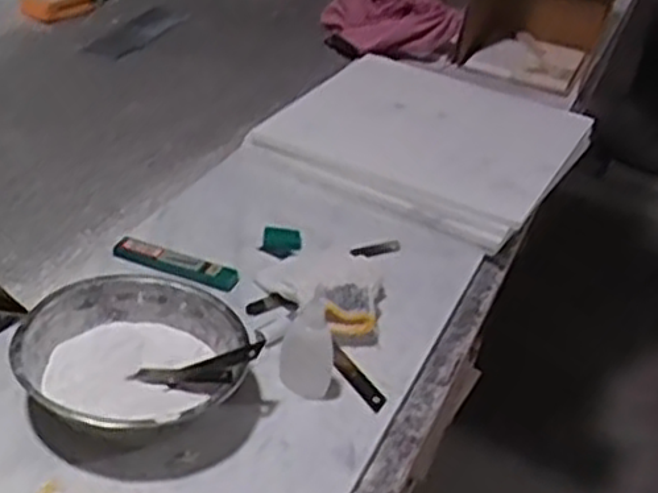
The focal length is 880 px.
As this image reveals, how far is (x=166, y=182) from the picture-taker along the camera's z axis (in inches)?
35.98

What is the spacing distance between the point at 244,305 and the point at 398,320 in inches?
5.36

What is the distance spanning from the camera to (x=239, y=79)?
1.237 metres

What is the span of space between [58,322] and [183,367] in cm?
9.8

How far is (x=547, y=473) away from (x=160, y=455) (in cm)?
128.4

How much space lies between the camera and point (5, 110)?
1.023 m

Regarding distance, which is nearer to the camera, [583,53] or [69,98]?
[69,98]

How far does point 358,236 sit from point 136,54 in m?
0.495

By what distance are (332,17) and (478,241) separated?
533 mm

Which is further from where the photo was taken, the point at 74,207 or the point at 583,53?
the point at 583,53

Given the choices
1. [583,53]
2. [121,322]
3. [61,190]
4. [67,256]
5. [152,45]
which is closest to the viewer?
[121,322]

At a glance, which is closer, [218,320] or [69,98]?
[218,320]

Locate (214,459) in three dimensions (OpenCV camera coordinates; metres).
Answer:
(-0.080, 0.149, 0.607)

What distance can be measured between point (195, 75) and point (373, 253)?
1.529ft

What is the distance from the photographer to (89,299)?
25.74 inches

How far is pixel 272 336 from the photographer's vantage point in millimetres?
709

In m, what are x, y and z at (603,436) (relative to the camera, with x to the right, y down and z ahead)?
(0.556, 0.388, 1.827)

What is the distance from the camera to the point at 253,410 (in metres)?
0.649

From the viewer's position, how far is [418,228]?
2.929 ft

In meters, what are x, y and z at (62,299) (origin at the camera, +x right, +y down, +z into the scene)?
(-0.196, 0.039, 0.637)

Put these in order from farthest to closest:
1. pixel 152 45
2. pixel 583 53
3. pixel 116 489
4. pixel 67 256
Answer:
1. pixel 583 53
2. pixel 152 45
3. pixel 67 256
4. pixel 116 489

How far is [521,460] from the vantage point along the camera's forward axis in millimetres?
1706

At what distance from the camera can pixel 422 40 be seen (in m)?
1.265
